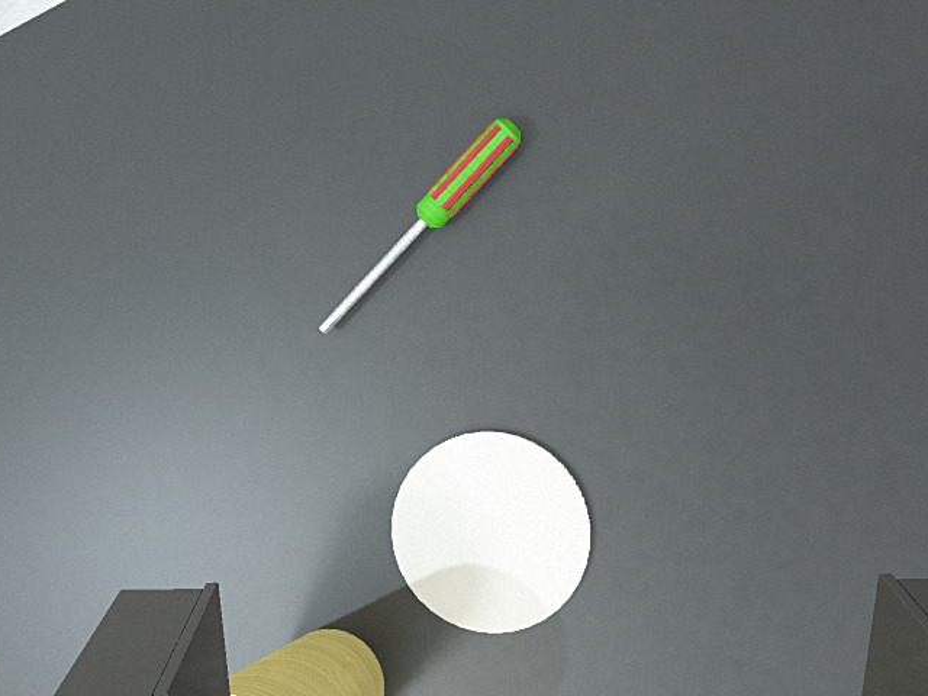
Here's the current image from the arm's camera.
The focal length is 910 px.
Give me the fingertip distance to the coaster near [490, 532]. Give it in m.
0.294 m.
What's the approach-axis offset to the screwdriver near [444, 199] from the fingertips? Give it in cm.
30.2 cm.
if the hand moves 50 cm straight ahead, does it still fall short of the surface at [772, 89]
No.
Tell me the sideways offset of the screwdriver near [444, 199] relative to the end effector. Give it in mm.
16 mm to the left.
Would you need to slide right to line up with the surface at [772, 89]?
Yes.
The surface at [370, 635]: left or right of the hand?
Left.
